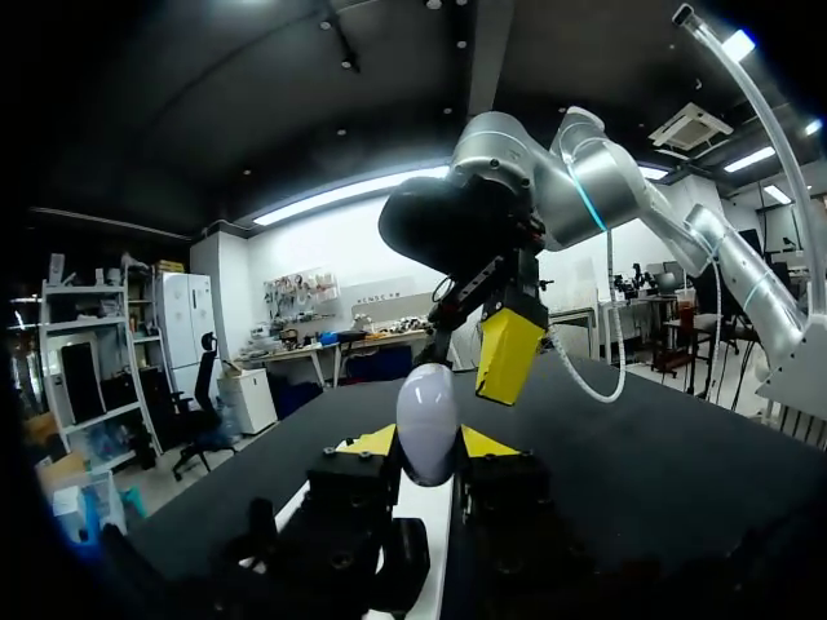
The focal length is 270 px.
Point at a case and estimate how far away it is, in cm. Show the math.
Position in the image: (427, 416)
Edges: (396, 424), (458, 424)
Size in pixels = 458 - 396 = 62 px
True size ≈ 2.6 cm
Depth = focal length · true size / size in pixels = 270 · 2.6 / 62 = 11.3 cm
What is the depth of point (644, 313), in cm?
280.9
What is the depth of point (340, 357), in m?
2.648
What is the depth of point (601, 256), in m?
2.874
